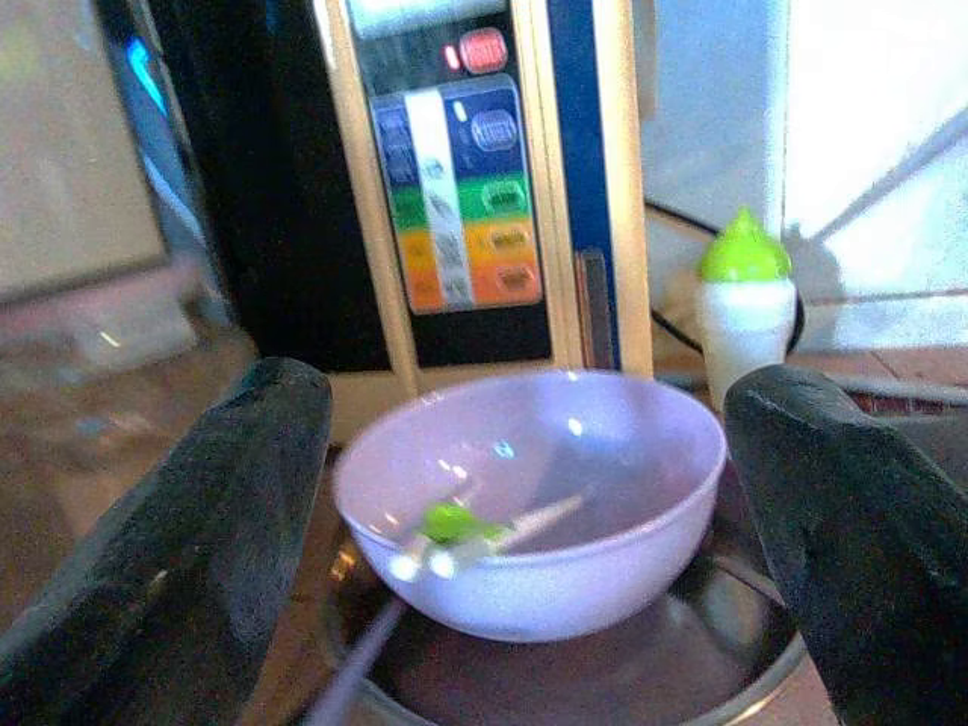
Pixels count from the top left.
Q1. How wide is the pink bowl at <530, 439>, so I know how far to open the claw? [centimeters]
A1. Best guess: 12.6 cm.

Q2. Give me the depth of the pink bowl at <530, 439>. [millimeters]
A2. Depth: 291 mm.

